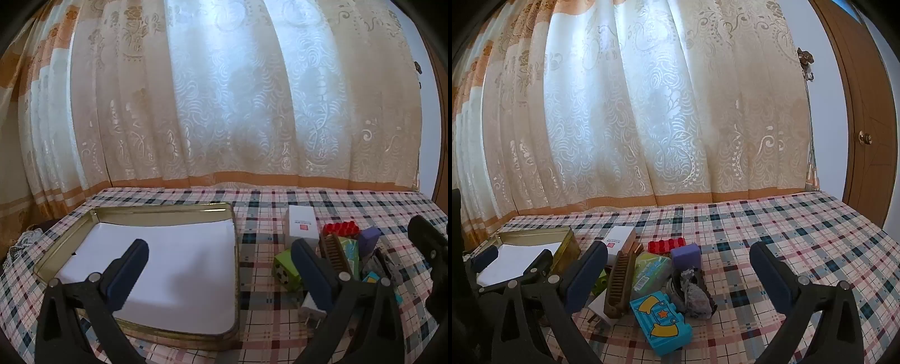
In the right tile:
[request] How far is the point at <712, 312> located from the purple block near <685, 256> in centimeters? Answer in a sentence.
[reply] From the point at <712, 312> to the purple block near <685, 256> it is 8.6 centimeters.
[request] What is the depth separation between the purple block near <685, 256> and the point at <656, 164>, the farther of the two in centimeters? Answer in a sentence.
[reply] The distance from the camera to the point at <656, 164> exceeds that to the purple block near <685, 256> by 19.7 centimeters.
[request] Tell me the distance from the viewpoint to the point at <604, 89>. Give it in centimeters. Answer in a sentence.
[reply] Seen from the camera, the point at <604, 89> lies at a depth of 33.5 centimeters.
